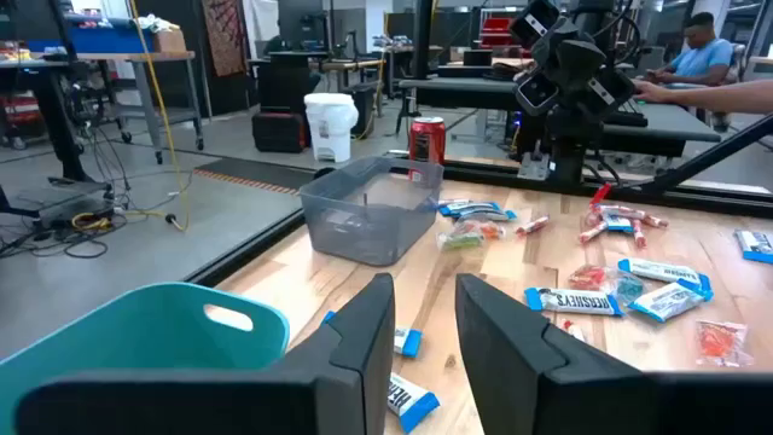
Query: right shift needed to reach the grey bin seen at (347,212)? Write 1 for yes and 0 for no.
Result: 0
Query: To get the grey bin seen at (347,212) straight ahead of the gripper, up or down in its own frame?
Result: down
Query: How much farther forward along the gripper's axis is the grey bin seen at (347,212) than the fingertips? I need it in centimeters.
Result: 34.0 cm
